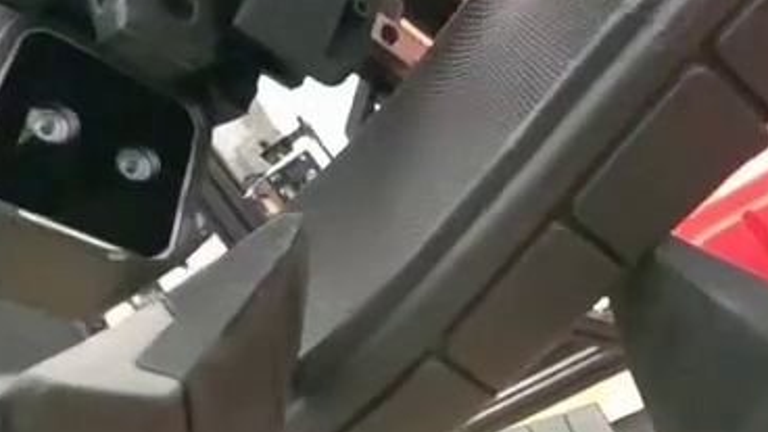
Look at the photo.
Using the gripper's own axes, the move from the fingertips to the black slide at pixel (x=635, y=103) is 1.9 cm right, 2.9 cm up and 1.8 cm back.
